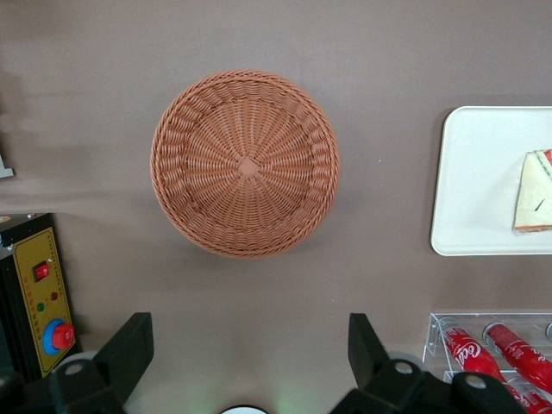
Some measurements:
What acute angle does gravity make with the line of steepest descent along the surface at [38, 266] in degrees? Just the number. 1
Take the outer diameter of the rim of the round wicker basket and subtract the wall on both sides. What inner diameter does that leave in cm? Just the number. 27.4
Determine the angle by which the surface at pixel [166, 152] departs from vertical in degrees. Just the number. 34
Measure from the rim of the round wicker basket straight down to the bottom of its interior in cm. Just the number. 4.6
